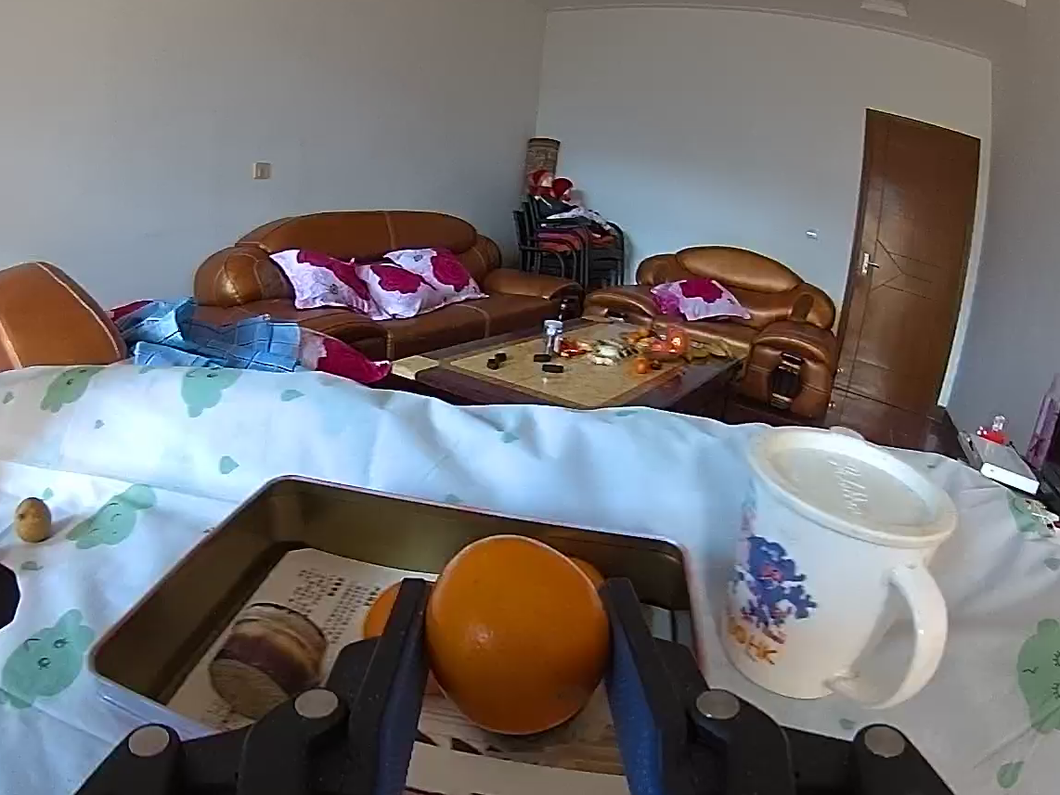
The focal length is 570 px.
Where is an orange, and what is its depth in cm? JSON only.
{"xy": [518, 635], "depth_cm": 9.6}
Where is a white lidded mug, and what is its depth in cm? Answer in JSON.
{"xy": [829, 570], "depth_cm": 18.6}
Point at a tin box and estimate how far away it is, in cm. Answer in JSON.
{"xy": [187, 598], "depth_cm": 20.2}
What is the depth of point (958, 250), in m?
2.937
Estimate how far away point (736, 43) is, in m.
3.243
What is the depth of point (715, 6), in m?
3.182
